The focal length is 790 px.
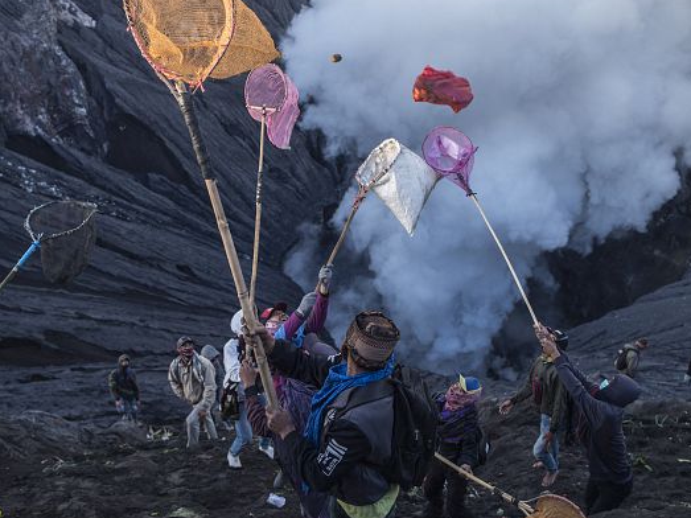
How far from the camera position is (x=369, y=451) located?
2.83 metres

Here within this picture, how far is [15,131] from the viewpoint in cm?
1682

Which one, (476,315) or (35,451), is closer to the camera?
(35,451)

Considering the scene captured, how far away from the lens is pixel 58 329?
528 inches

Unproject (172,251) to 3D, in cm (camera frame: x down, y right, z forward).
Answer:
(-16, -382, 1750)

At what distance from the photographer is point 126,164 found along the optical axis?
19.2 metres

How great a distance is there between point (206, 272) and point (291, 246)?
5.47m

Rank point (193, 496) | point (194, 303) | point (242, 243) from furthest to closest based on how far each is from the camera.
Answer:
point (242, 243), point (194, 303), point (193, 496)

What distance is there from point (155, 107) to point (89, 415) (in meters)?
10.8

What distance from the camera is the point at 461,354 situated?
2209 centimetres

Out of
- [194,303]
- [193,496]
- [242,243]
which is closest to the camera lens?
[193,496]

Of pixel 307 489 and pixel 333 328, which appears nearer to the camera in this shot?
pixel 307 489

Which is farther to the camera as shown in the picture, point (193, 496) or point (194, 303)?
point (194, 303)

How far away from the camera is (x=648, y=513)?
541cm

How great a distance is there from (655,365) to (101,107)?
538 inches

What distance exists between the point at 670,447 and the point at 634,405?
7.29ft

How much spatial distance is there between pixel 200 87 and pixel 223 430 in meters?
7.04

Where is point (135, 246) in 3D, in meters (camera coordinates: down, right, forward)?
(-0.27, -4.45, 16.79)

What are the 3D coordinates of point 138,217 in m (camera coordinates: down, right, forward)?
(-0.95, -4.71, 17.97)

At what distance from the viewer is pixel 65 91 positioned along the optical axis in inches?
715

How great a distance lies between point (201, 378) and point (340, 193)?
1752cm

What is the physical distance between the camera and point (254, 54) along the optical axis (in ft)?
17.0

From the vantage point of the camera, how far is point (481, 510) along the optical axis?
20.5 feet
